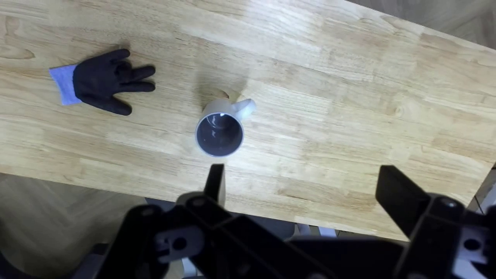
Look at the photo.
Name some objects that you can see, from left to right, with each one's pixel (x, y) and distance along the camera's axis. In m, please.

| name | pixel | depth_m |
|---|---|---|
| black glove | [96, 80] | 0.542 |
| white mug | [219, 132] | 0.588 |

